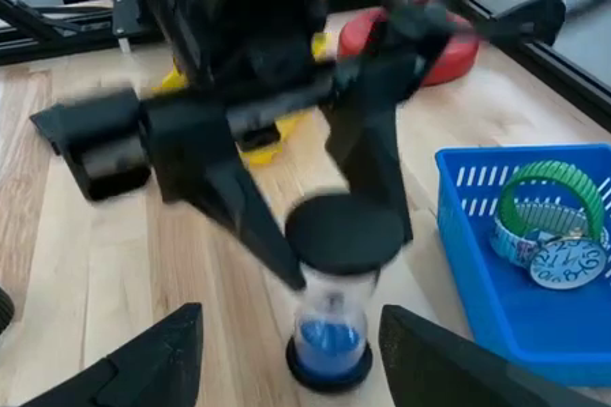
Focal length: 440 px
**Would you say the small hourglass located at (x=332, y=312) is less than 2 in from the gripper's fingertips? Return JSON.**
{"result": false}

